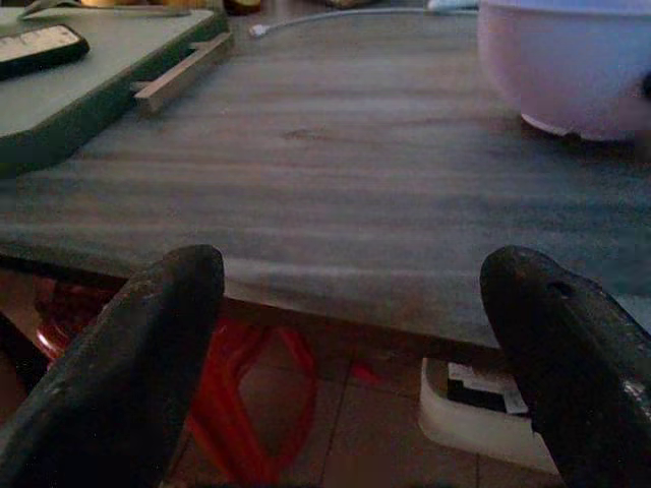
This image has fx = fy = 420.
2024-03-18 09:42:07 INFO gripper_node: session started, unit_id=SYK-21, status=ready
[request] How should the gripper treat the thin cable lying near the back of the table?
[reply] Pick it up gently, without yanking it.
[request] how far apart the bowl seen at <570, 72> and the tabletop seen at <305, 182>
[reply] 120 mm
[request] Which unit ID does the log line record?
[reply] SYK-21
[request] Is the surface at <579, 288> more in the foreground than the surface at <255, 313>? Return a boolean.
[reply] true
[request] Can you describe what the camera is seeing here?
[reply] Two dark gripper fingers reach in over the edge of a grey, streaky table. A pale rounded container sits at the right, with a light board with a dark green edge at the left and a thin cable at the back. Below the table there are red plastic legs and a whitish box-like object on a tiled floor.
